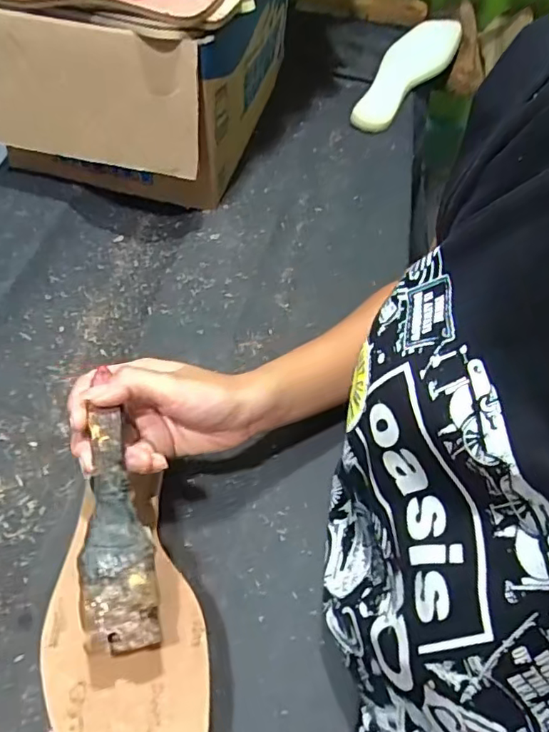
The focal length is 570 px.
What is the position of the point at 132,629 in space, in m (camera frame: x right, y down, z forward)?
(-0.070, 0.131, 0.281)

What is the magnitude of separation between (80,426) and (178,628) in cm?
12.8

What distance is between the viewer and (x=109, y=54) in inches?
18.89

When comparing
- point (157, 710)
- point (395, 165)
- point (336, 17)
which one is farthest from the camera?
point (336, 17)

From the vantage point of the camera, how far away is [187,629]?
0.320 meters

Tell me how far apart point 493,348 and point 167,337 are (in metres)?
0.328

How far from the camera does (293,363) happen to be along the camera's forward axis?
0.390 meters

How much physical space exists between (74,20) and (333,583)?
0.496 m

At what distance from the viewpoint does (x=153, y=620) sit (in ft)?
0.940

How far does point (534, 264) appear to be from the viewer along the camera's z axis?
9.26 inches

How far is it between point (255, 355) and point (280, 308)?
0.197 feet

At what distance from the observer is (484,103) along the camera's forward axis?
0.280 meters

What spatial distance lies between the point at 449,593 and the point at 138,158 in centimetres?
46.4

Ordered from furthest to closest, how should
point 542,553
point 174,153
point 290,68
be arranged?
1. point 290,68
2. point 174,153
3. point 542,553

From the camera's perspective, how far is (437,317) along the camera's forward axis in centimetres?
26.8

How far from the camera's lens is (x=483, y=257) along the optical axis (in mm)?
251

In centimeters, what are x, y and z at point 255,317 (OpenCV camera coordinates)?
(-1.8, -4.6, 52.9)

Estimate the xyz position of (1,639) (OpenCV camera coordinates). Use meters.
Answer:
(-0.176, 0.177, 0.365)

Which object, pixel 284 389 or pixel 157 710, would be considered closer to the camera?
pixel 157 710

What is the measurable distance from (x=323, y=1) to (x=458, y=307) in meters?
0.816

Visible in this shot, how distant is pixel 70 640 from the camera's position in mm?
313

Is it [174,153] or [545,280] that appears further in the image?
[174,153]

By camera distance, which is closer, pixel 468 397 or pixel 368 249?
pixel 468 397
